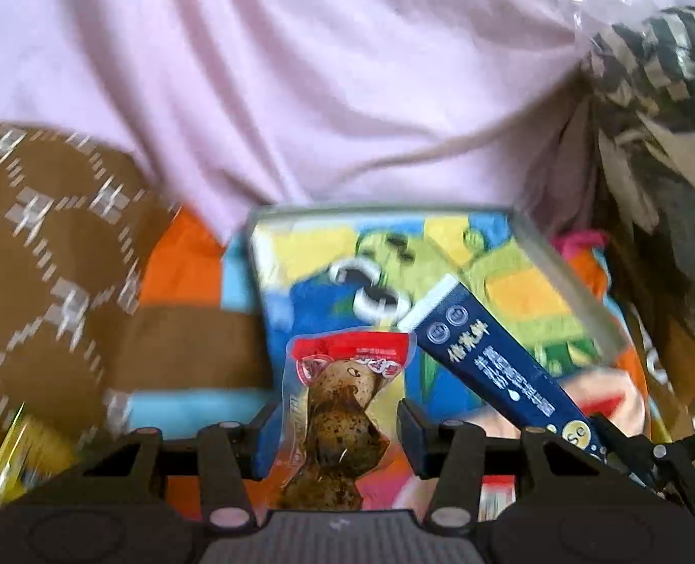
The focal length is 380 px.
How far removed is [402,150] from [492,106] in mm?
137

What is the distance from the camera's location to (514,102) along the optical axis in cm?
39.9

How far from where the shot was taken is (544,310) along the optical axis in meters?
0.38

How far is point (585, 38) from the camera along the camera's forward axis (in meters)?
0.33

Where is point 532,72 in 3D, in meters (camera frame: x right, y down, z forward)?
(0.239, -0.279, 0.394)

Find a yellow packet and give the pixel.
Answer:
[17,463]

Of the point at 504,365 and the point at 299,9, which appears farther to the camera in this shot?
the point at 299,9

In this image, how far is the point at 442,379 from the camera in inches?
10.89

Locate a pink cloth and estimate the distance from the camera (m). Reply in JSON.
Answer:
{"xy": [286, 82], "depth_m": 0.320}

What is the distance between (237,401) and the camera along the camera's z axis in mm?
244

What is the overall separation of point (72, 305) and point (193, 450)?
0.561 ft

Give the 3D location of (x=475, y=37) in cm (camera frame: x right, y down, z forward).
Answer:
(15.4, -30.1, 36.9)

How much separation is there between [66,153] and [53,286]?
0.11 m

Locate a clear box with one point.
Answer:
(556, 264)

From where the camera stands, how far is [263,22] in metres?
0.28

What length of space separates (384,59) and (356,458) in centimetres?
36.6

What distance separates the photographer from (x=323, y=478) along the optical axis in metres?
0.12

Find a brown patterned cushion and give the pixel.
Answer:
(17, 248)

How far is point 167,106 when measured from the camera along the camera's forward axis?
27.7cm

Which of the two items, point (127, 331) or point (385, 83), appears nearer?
point (127, 331)

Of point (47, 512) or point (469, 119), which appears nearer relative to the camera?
point (47, 512)
